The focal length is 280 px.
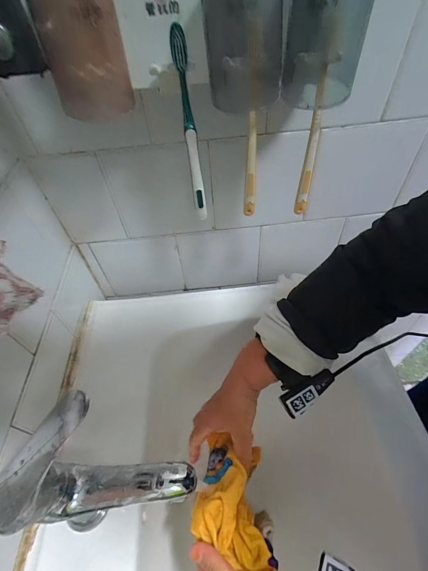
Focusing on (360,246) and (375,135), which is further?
(375,135)

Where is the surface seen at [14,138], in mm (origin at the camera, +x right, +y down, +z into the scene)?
(-255, -187, 363)

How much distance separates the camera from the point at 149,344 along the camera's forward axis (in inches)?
20.04

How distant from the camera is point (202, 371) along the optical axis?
0.50 m

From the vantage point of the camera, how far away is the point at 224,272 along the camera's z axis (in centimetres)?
59.6

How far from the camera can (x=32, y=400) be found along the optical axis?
350 mm

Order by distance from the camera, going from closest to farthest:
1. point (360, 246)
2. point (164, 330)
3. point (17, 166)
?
point (360, 246) → point (17, 166) → point (164, 330)

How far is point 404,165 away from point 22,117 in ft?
1.78

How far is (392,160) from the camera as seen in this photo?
1.440 ft

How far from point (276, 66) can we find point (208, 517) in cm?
44.9

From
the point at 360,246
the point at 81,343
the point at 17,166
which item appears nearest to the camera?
the point at 360,246

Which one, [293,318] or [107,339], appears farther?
[107,339]

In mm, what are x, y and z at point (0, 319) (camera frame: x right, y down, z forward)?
(-124, 19, 165)

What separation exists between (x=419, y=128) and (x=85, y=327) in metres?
0.59

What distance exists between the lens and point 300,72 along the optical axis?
0.25 metres

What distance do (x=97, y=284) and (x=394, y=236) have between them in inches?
20.41

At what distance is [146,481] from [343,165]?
1.625ft

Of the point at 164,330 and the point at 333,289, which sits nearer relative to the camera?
the point at 333,289

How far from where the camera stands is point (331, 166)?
17.89 inches

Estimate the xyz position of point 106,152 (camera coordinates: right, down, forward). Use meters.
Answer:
(-0.146, -0.180, 0.385)

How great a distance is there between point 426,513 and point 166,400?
14.93 inches

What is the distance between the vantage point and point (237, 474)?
0.34 m

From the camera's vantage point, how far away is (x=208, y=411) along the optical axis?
0.36 metres
